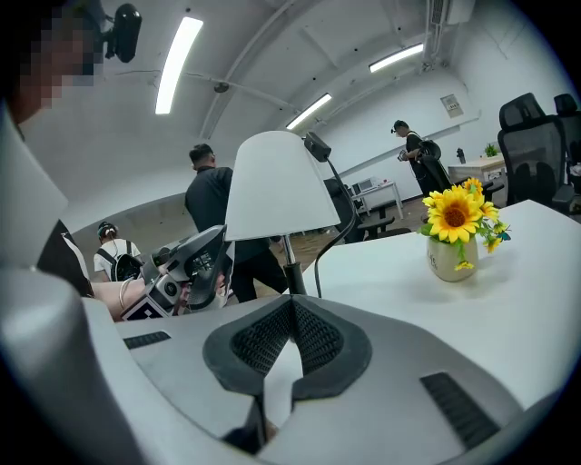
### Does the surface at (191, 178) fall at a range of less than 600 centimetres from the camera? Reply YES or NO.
YES.

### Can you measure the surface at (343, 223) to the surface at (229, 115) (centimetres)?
330.8 centimetres.

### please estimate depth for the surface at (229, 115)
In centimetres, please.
237.5 centimetres.

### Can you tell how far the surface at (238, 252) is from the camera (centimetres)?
82.2 centimetres.

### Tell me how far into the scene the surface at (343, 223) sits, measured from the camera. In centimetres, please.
110.0 centimetres.

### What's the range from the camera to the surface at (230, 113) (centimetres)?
233.7 centimetres.

